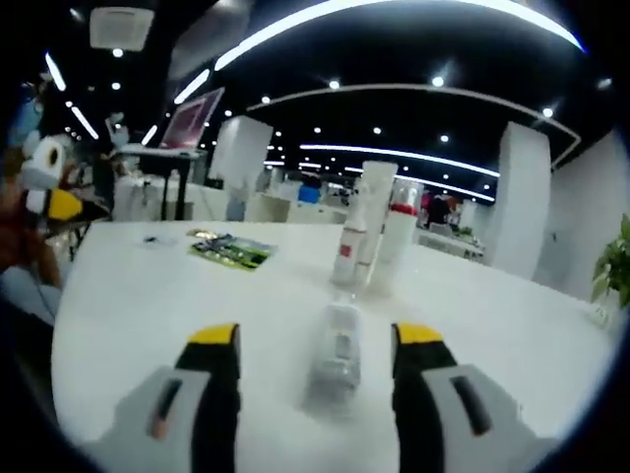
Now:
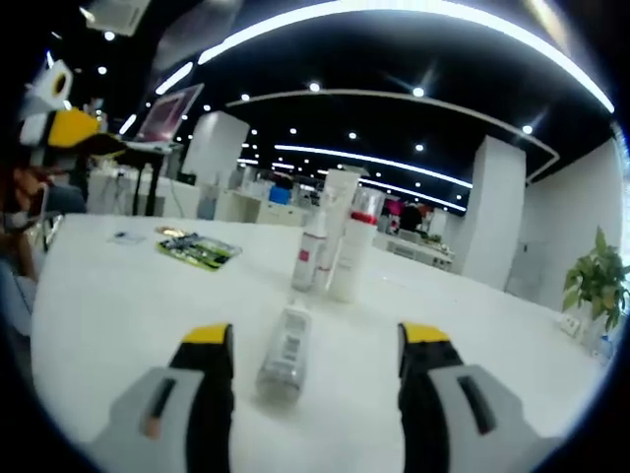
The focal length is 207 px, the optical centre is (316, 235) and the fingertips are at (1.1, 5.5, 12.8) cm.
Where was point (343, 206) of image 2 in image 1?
[381, 199]
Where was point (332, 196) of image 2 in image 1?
[370, 189]
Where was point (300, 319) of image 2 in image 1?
[348, 315]
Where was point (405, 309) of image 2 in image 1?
[440, 303]
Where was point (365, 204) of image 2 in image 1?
[405, 195]
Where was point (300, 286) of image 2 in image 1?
[341, 282]
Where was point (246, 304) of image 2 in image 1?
[287, 303]
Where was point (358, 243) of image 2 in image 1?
[399, 236]
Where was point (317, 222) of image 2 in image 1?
[358, 216]
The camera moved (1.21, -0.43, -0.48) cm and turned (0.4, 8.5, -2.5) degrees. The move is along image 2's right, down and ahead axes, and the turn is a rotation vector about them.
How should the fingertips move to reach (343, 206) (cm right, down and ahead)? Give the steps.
Match in image 1: (381, 199)
Lens distortion: small
Corrected for the turn = (381, 199) rotated by (-0.4, -8.5, 2.5) degrees = (350, 204)
Parallax in x = 350 - 343 = 7 px, too small to triangulate
Depth by eye ≈ 29.7 cm
Right of the camera = (x - centre x) * depth / focal length = (343 - 316) * 29.7 / 207 = 3.9 cm
Down from the camera = (y - centre y) * depth / focal length = (206 - 235) * 29.7 / 207 = -4.2 cm
From the fingertips = (right, down, depth) - fingertips = (3.9, -4.2, 29.7) - (1.1, 5.5, 12.8) = (2.8, -9.7, 16.9) cm
Between the fingers? no
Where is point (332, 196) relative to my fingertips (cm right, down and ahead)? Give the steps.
Match in image 1: (370, 189)
Lens distortion: small
Corrected for the turn = (370, 189) rotated by (-0.4, -8.5, 2.5) degrees = (340, 193)
Parallax in x = 340 - 332 = 8 px, too small to triangulate
Depth by eye ≈ 29.9 cm
Right of the camera = (x - centre x) * depth / focal length = (332 - 316) * 29.9 / 207 = 2.3 cm
Down from the camera = (y - centre y) * depth / focal length = (196 - 235) * 29.9 / 207 = -5.6 cm
From the fingertips = (right, down, depth) - fingertips = (2.3, -5.6, 29.9) - (1.1, 5.5, 12.8) = (1.2, -11.1, 17.1) cm
Between the fingers? no
